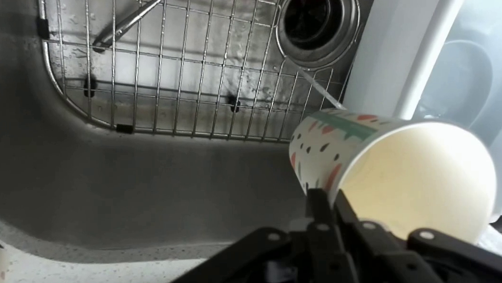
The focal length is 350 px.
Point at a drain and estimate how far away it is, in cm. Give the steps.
Position in the image: (317, 27)
Edge pixels: (276, 34), (357, 34)
Size in the image = 357 − 276 = 81 px
True size ≈ 12.0 cm
Depth = focal length × true size / size in the image = 350 × 12.0 / 81 = 51.9 cm
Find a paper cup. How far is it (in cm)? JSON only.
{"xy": [411, 168], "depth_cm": 20.2}
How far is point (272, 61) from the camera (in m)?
0.50
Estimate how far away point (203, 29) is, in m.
0.44
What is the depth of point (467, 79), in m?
0.51
